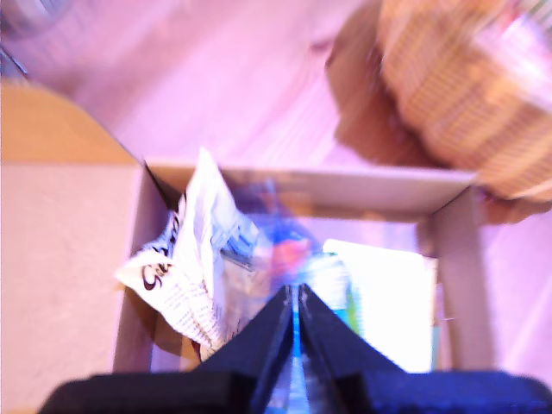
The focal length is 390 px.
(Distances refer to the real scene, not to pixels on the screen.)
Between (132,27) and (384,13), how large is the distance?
220 millimetres

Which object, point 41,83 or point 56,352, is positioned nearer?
point 56,352

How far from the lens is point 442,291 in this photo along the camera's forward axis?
28.5cm

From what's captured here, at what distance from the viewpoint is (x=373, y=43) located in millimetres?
359

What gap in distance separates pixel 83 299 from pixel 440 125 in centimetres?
25.3

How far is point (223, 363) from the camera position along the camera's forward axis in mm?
83

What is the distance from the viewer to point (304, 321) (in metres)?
0.107

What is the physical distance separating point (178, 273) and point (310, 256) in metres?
0.101

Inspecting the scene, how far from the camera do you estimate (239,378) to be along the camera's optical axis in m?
0.061

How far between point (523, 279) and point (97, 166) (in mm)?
313

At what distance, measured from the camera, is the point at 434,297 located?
286 millimetres

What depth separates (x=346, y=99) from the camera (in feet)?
1.108

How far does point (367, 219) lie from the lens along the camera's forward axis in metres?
0.302

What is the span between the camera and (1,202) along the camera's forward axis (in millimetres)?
245

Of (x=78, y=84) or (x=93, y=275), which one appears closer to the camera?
(x=93, y=275)

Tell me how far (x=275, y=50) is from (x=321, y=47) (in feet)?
0.137

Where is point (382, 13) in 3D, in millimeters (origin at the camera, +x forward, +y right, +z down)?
(281, 72, -142)

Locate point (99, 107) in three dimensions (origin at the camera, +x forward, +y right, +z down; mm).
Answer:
(323, -150, -86)

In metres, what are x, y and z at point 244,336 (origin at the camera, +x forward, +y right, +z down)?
(0.094, -0.009, 0.030)
